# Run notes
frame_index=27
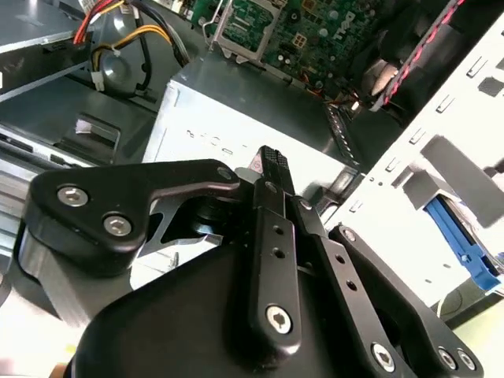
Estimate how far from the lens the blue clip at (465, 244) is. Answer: Approximately 30.1 cm.
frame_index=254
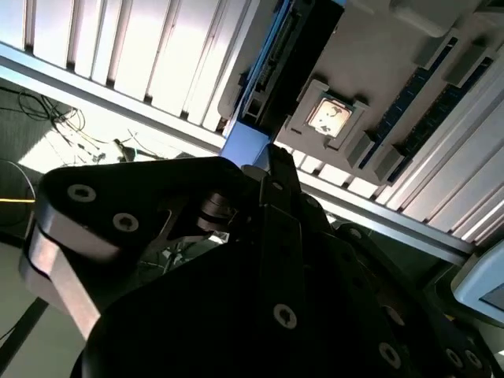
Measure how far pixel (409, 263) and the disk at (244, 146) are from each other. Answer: About 164.2 cm.
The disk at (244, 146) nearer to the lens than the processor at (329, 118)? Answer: Yes
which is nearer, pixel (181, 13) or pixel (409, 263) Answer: Pixel (181, 13) is closer.
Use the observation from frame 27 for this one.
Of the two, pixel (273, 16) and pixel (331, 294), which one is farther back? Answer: Pixel (273, 16) is the more distant one.
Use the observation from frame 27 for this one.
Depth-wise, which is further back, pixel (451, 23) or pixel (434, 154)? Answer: My answer is pixel (434, 154).
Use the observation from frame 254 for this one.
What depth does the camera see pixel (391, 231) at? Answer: Maybe 39.7 cm.
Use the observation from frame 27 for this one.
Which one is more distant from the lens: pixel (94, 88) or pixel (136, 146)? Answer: Pixel (94, 88) is further.
